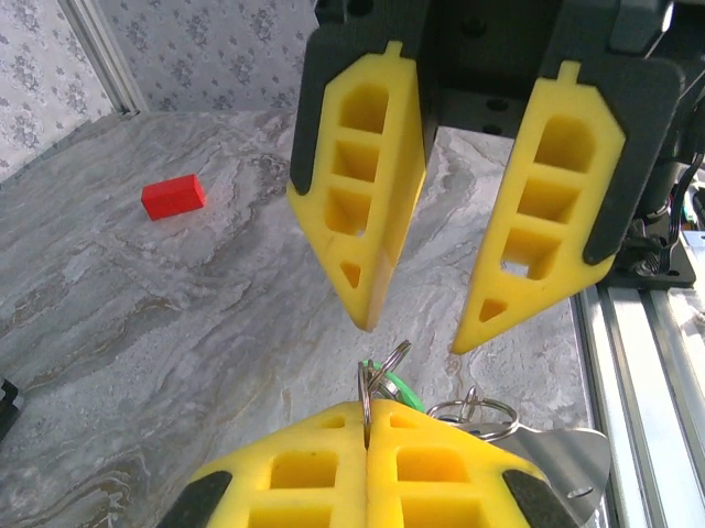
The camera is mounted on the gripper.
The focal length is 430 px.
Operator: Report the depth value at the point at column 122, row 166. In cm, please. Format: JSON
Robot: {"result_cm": 59.0}
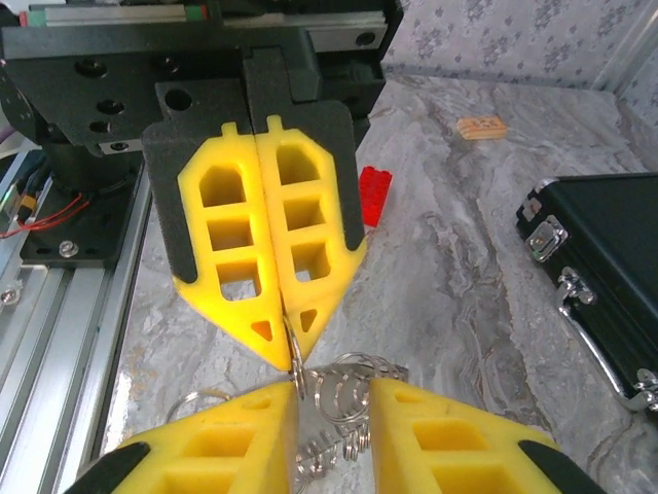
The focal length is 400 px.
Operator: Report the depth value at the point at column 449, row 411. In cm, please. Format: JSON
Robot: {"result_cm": 7.3}
